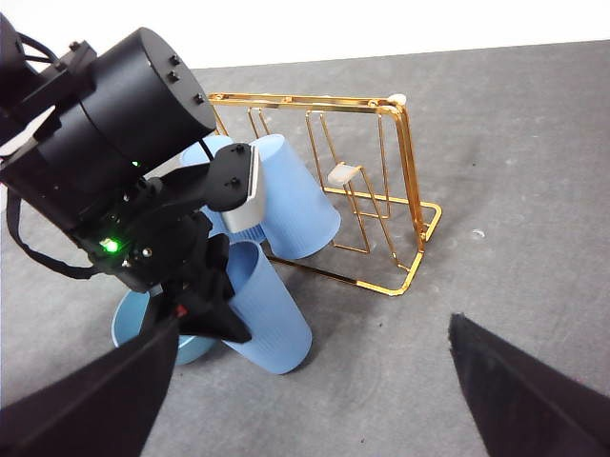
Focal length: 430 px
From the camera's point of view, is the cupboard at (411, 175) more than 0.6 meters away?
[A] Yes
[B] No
B
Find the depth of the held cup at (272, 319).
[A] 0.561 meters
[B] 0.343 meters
B
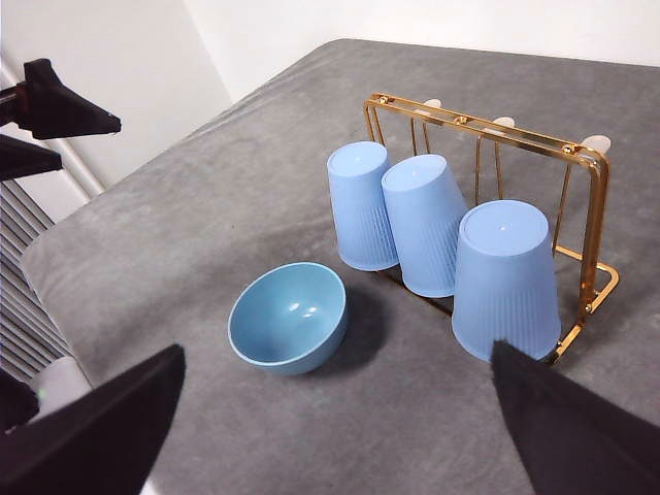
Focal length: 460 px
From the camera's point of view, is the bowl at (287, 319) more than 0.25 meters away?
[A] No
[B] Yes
B
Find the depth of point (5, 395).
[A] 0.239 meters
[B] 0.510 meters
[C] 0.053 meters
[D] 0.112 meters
B
